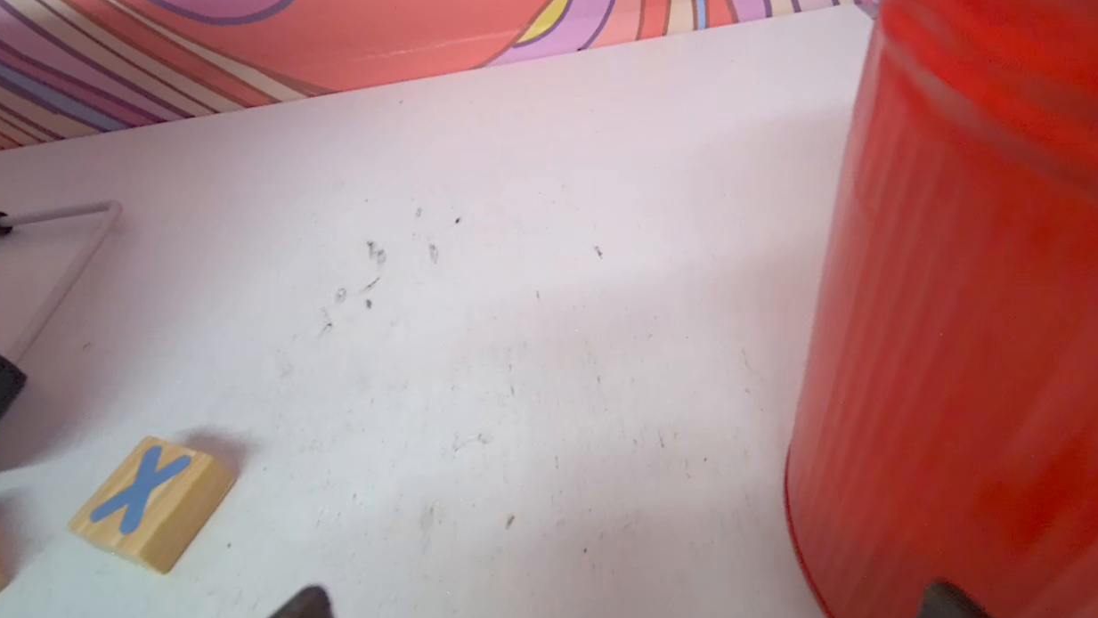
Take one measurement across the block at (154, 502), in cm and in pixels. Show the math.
Actual span ≈ 3.2 cm
Opposite edges: (114, 472), (196, 533)
Span in pixels = √((196 - 114)² + (533 - 472)²) = 102 px
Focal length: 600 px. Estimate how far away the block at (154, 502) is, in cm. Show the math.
Depth = focal length × actual span / span in pixels = 600 × 3.2 / 102 = 18.8 cm
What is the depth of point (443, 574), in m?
0.173
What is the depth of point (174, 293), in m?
0.262
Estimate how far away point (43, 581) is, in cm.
17.8
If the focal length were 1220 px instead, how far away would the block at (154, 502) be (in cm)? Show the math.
Depth = focal length × actual span / span in pixels = 1220 × 3.2 / 102 = 38.3 cm
